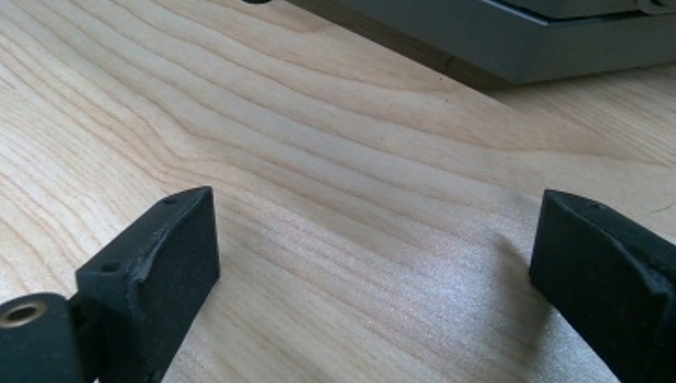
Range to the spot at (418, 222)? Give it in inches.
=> 5.6 in
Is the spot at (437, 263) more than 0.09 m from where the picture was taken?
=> Yep
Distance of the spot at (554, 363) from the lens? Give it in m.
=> 0.119 m
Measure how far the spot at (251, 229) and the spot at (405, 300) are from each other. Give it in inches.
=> 2.2 in
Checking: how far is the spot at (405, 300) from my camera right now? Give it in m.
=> 0.129 m
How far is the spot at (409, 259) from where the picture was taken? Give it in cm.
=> 13.6 cm
